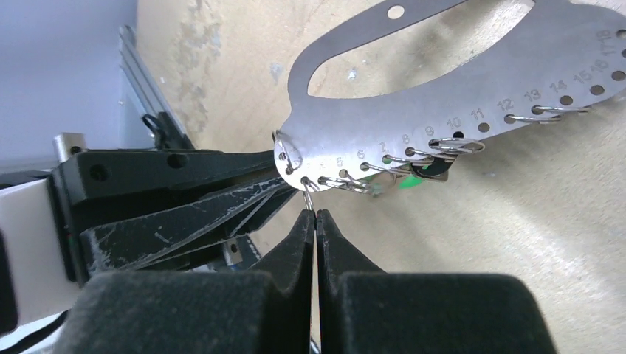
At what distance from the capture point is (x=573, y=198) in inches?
5.57

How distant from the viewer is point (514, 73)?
13.0cm

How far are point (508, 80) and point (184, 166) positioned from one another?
0.493 feet

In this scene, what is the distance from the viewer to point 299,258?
8.7 cm

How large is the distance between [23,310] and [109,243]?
0.038 m

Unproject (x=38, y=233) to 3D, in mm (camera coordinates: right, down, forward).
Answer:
(-118, 21, 133)

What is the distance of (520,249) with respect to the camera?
16.1cm

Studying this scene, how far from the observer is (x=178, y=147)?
17.14 inches

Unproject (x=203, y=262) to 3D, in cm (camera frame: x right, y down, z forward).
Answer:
(-7.0, 4.9, 19.4)

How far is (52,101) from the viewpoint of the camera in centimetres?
54.1

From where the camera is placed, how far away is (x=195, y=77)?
1.251 feet

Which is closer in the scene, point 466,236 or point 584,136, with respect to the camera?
point 584,136

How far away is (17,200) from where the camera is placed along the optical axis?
0.131m

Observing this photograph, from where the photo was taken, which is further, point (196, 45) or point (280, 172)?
point (196, 45)

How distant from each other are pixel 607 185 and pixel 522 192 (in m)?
0.032

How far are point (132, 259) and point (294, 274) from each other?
0.096 meters

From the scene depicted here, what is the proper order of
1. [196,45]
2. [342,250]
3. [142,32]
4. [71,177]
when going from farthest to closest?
1. [142,32]
2. [196,45]
3. [71,177]
4. [342,250]

